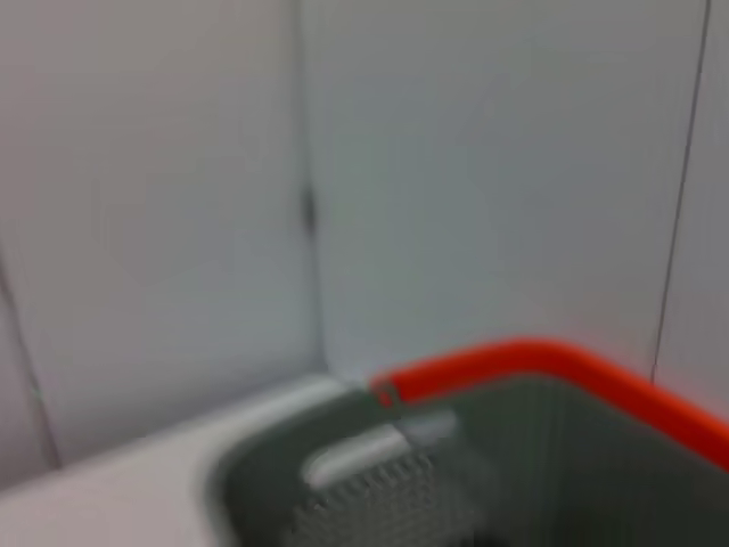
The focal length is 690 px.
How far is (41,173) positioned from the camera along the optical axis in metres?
0.618

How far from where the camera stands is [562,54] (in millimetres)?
434

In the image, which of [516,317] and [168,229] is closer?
[516,317]

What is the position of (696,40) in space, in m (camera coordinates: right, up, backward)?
(0.169, 0.123, -0.362)

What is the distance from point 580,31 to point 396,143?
204 mm

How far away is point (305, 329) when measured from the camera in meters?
0.785

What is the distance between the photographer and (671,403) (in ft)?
1.321

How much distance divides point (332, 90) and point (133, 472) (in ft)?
1.348

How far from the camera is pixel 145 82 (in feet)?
2.053

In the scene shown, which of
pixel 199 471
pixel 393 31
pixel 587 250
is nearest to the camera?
pixel 587 250

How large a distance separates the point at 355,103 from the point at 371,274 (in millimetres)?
164

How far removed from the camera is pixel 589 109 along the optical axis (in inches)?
16.78

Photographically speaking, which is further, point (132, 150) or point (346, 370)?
point (346, 370)

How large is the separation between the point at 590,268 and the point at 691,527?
16.4 centimetres

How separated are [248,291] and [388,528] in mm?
340

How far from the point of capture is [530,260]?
49.7cm

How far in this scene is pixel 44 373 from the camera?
68.5 centimetres

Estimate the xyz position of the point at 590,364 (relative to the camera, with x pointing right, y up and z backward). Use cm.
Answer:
(14.2, -5.7, -44.9)

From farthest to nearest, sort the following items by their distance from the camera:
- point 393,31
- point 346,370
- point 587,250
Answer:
1. point 346,370
2. point 393,31
3. point 587,250

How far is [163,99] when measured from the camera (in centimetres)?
63.7

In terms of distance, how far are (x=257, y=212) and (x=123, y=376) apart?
8.65 inches

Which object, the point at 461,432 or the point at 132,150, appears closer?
the point at 461,432

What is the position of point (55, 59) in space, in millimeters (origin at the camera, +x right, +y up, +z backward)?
(-268, 184, -592)
